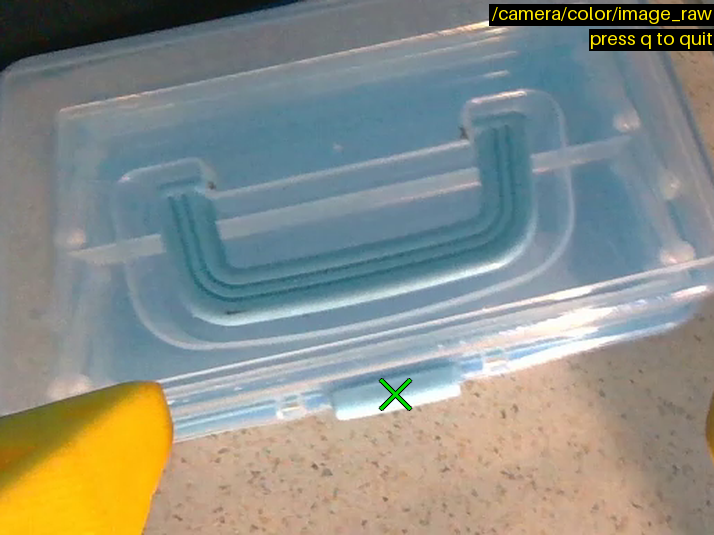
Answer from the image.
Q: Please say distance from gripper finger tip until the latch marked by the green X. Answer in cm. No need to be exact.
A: 12 cm
